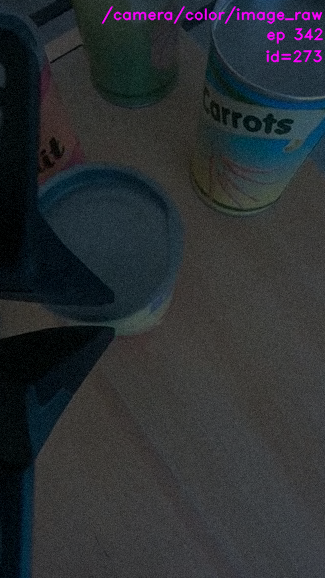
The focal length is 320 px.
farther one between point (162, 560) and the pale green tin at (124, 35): Point (162, 560)
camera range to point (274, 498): 18 cm
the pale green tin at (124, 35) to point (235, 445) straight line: 25 cm
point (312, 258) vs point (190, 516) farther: Point (190, 516)
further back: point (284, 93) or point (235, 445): Point (235, 445)
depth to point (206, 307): 20 cm
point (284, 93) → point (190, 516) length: 35 cm
